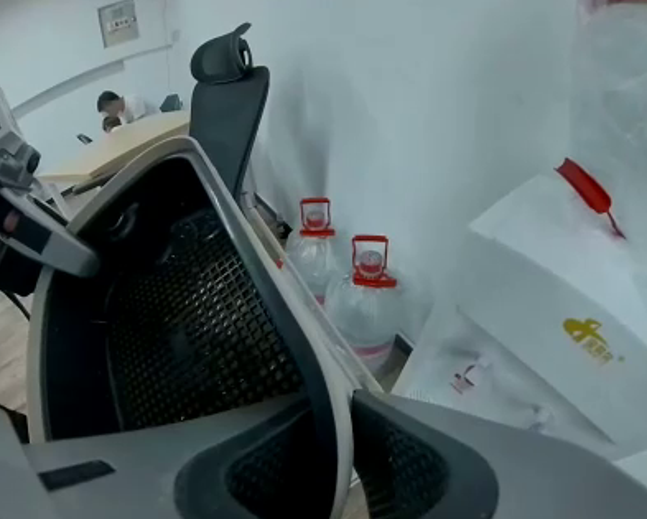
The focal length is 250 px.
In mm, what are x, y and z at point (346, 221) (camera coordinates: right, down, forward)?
(86, -144, 929)

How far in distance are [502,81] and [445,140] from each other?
6.74 inches

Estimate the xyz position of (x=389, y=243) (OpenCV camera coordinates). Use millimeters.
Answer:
(210, -54, 772)

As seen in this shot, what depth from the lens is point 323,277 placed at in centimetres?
84.9

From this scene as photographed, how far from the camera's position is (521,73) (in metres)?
0.284

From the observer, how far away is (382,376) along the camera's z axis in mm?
939

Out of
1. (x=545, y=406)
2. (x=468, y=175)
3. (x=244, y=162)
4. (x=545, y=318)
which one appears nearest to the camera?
(x=545, y=318)

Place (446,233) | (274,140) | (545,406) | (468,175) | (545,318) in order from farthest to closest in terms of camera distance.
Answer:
1. (274,140)
2. (446,233)
3. (468,175)
4. (545,406)
5. (545,318)

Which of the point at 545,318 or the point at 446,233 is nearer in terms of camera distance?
the point at 545,318

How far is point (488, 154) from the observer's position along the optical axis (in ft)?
1.324

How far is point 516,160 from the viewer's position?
36.2 centimetres

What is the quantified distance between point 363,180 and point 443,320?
56.4 cm

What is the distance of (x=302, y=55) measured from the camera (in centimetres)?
73.2

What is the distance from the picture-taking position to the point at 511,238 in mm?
197

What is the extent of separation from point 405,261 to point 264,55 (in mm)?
1073

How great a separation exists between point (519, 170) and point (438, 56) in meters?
0.280

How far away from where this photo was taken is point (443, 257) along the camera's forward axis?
1.993ft

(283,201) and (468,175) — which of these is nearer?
(468,175)

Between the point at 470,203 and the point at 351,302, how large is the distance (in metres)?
0.397

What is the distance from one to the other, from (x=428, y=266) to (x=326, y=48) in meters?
0.724

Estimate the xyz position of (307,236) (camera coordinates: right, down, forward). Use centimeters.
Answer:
(-5.5, -7.6, 81.5)

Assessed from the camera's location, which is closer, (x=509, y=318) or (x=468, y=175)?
(x=509, y=318)

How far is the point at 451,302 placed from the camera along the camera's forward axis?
0.910ft
